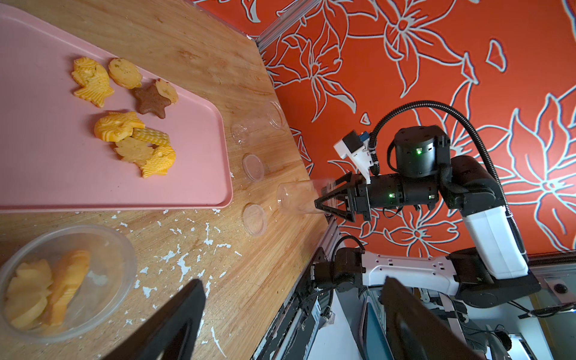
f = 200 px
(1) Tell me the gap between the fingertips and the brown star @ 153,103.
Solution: About 0.351 m.
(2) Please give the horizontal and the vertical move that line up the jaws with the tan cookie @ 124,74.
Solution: Left: 0.249 m, up: 0.077 m.
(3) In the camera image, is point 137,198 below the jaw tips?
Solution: No.
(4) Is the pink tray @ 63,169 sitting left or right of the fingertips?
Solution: Left.
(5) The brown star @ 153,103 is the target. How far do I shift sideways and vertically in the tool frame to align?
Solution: Left: 0.220 m, up: 0.038 m.
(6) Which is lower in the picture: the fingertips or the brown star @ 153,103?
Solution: The fingertips.
